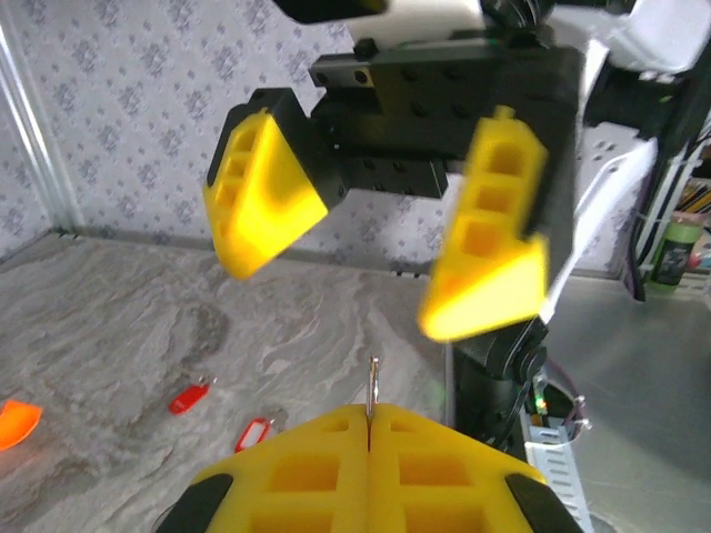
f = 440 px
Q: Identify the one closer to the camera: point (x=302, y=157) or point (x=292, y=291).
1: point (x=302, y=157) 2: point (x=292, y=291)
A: 1
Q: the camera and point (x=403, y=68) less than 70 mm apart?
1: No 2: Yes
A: 1
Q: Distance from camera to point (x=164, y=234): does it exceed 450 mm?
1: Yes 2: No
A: 1
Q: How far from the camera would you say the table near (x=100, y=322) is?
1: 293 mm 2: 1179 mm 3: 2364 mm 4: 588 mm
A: 4
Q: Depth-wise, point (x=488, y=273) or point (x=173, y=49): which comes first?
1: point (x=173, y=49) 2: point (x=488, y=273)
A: 2
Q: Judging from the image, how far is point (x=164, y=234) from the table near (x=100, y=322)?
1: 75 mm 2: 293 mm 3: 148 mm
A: 2
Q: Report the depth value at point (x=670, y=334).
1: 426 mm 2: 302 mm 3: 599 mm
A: 3
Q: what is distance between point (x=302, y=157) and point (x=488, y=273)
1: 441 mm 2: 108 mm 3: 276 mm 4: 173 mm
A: 2
